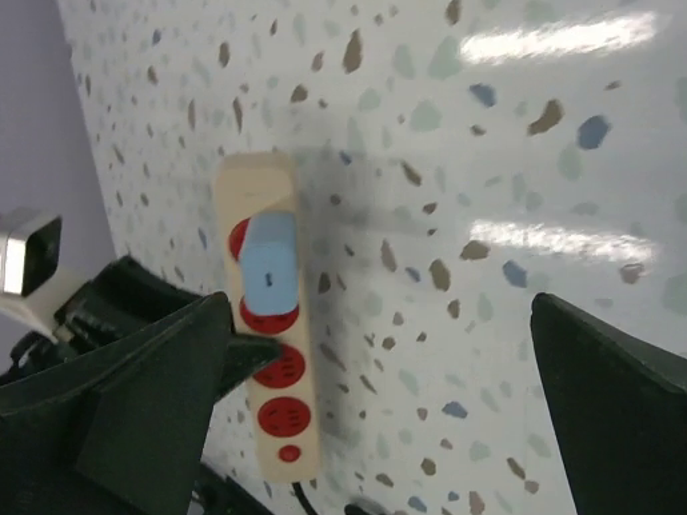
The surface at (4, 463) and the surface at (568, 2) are 23.2 cm apart.
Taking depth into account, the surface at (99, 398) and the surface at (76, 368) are 1.3 cm apart.
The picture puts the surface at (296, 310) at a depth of 33.4 cm.
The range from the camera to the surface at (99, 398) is 8.7 cm.
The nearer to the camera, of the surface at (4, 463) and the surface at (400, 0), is the surface at (4, 463).
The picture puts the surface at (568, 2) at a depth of 20.5 cm.
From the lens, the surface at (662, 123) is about 19.3 cm away.
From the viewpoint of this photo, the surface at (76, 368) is 9.6 cm away.
